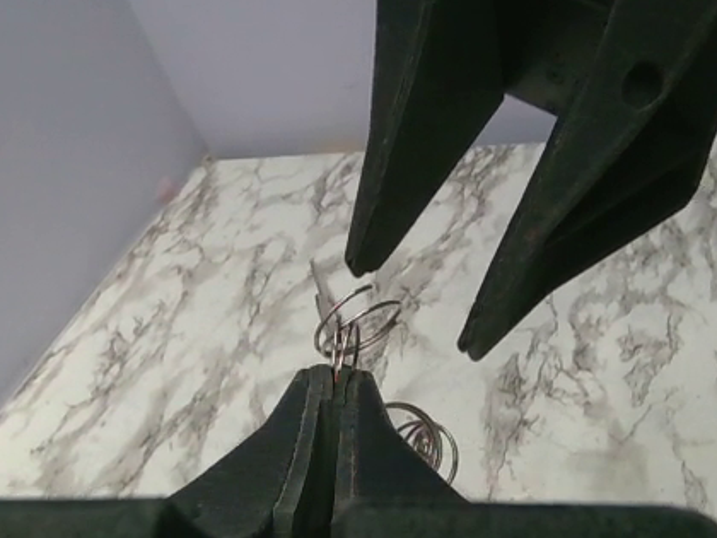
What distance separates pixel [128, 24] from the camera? 82.8 centimetres
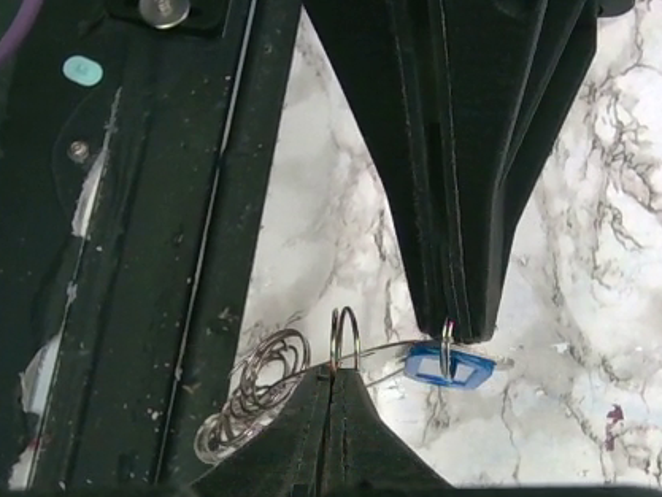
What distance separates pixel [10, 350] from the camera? 33.3 centimetres
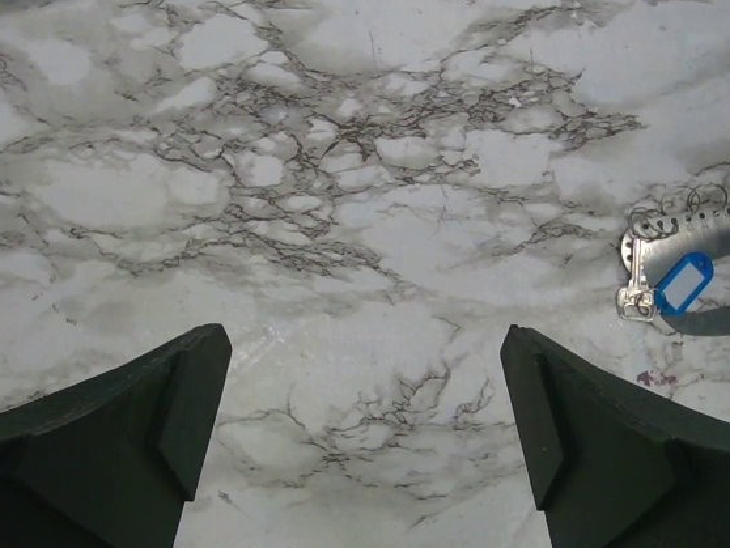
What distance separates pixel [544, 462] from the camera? 11.7 centimetres
